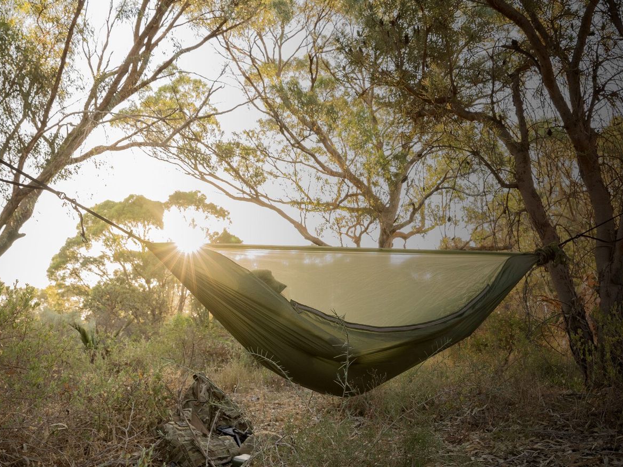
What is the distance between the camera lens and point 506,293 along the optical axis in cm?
227

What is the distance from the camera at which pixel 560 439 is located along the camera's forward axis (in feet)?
6.81

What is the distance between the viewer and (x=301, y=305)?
217 cm

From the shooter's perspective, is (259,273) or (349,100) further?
(349,100)

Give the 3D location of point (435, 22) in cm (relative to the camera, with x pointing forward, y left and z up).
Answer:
(277, -74, 126)

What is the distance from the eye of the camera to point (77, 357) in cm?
321

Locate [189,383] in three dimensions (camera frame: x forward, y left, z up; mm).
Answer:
(3008, 792, -977)

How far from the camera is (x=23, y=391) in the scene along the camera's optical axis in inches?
79.4

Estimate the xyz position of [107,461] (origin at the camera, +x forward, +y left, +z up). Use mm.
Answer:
(1651, 727, -815)

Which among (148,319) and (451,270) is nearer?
(451,270)

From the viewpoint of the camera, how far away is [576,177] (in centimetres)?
292

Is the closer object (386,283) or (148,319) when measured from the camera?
(386,283)

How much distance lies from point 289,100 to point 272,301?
4.76 metres

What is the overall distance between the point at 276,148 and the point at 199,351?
3.33 m

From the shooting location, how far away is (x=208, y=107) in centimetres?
635

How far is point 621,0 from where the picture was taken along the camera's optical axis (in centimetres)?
255

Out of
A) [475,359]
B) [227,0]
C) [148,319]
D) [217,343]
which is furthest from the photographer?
[148,319]

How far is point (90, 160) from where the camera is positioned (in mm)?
5555

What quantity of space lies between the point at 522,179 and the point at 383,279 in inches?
45.3

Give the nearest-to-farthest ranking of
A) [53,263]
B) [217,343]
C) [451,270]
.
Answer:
[451,270], [217,343], [53,263]

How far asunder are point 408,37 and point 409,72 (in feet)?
0.66

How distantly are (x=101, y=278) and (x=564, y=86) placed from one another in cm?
894

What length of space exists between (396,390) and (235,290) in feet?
4.92
